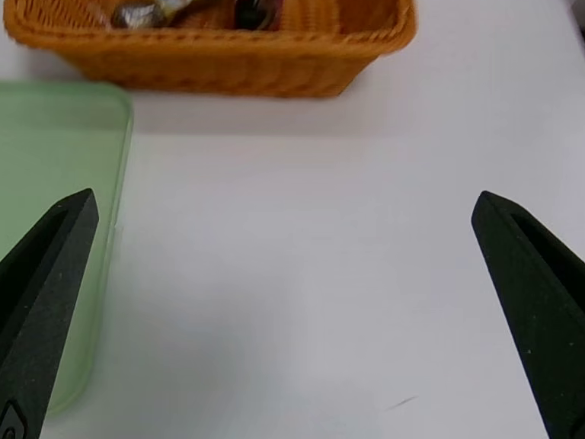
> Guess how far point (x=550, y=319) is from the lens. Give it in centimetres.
roughly 9.9cm
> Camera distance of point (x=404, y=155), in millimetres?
roughly 423mm
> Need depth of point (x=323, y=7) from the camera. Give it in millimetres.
roughly 475mm
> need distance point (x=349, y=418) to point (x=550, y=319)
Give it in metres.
roughly 0.236m
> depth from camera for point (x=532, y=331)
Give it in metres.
roughly 0.106m
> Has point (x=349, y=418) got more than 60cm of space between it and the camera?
no
